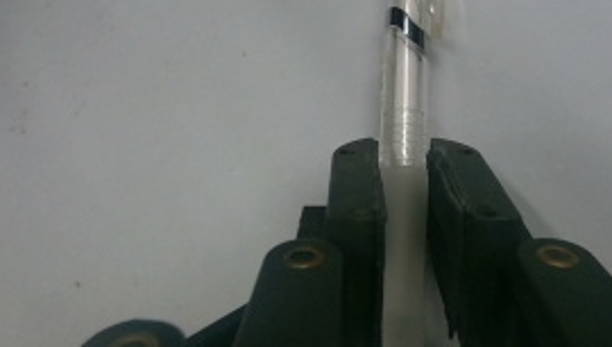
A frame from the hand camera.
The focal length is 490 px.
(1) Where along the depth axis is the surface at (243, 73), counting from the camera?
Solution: Roughly 0.14 m
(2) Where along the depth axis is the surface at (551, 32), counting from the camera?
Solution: Roughly 0.12 m
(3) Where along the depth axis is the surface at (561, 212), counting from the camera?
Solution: Roughly 0.11 m
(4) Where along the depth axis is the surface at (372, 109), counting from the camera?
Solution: Roughly 0.12 m
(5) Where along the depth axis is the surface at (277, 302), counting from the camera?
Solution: Roughly 0.06 m
